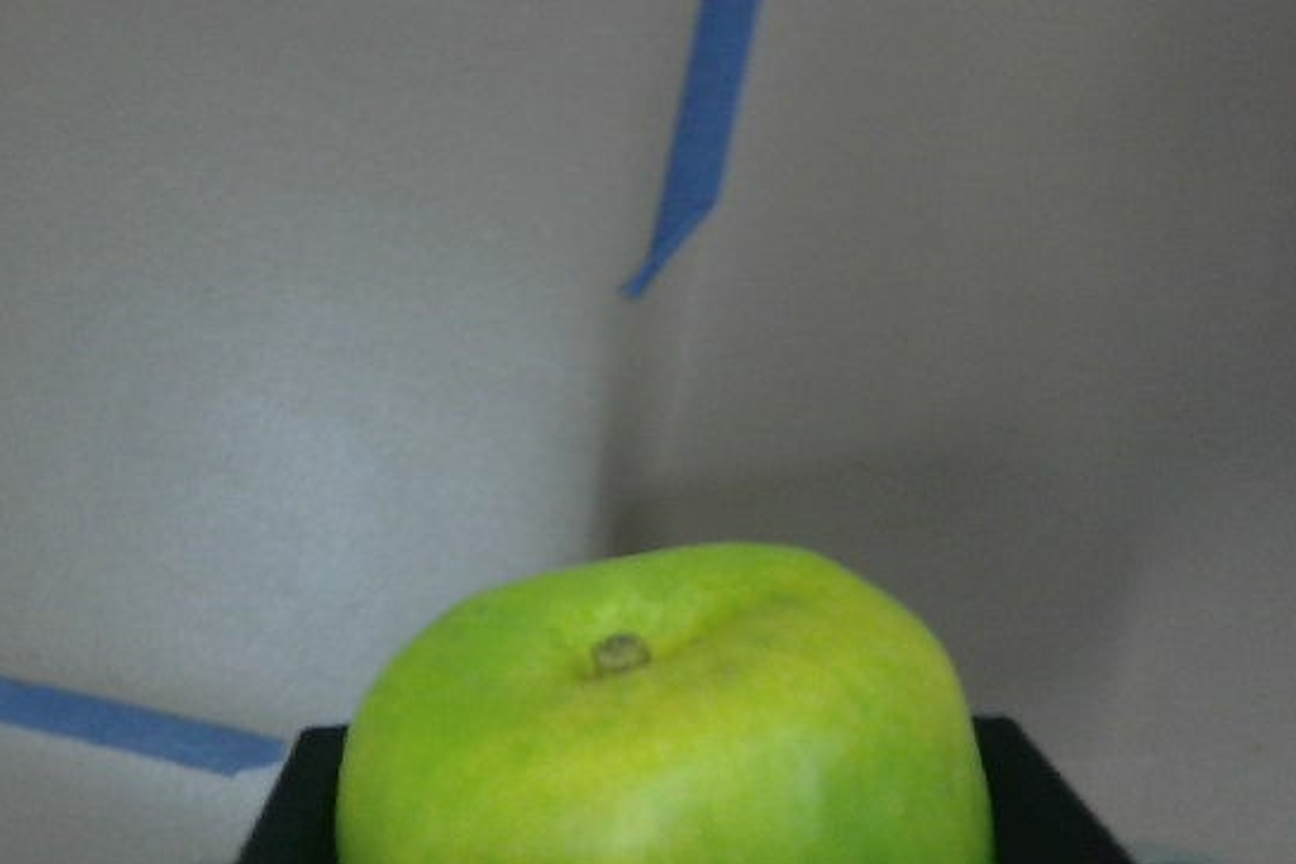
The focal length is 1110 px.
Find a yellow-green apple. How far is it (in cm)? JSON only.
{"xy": [703, 736], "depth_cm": 12.3}
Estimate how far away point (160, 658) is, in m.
0.213
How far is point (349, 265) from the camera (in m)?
0.199
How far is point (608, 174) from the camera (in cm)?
19.1
